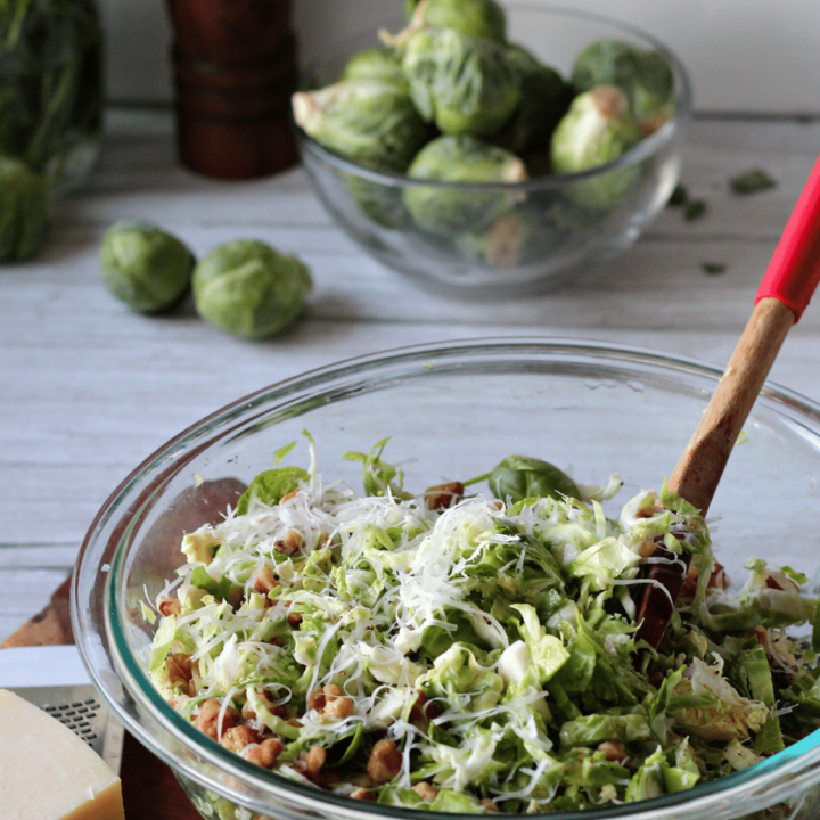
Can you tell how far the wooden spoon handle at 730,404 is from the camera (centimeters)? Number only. 44.5
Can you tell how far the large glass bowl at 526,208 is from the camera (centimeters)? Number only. 61.4
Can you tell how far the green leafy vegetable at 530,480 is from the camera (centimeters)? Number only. 46.5
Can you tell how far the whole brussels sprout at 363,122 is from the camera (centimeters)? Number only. 64.0
